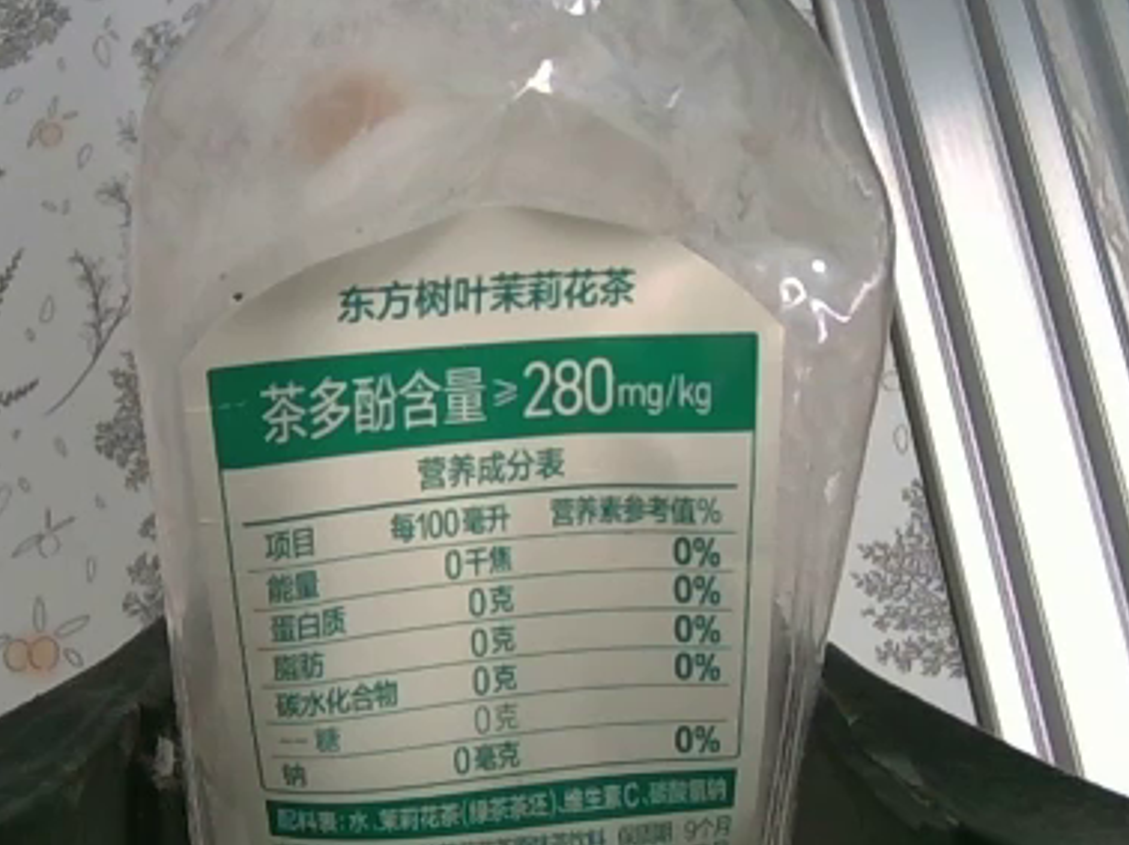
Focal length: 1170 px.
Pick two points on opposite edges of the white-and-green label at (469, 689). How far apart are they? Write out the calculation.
Physical size: about 4.4 cm
Opposite edges: (222, 689), (769, 689)
Size in pixels = 769 - 222 = 547 px
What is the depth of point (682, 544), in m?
0.089
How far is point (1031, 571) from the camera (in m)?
0.318
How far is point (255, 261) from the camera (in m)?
0.081
